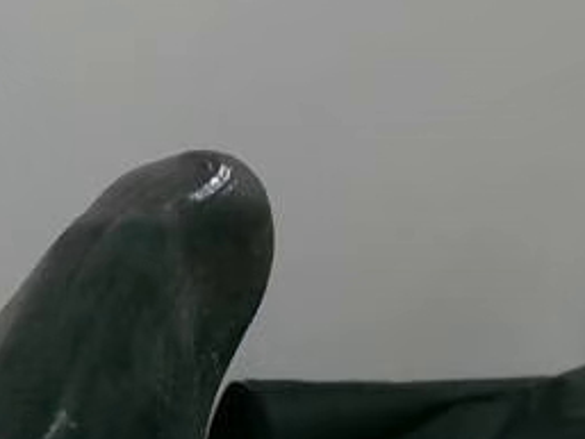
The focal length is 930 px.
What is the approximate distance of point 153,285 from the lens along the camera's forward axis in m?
0.072

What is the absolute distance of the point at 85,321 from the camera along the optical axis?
6.7 cm

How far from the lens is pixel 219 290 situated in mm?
87

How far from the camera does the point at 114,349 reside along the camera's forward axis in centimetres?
6.6

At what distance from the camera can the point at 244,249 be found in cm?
9.2

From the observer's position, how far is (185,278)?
0.257 feet

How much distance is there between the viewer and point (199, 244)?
0.270 feet

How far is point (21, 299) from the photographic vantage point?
71mm

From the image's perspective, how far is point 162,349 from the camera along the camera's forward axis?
71mm
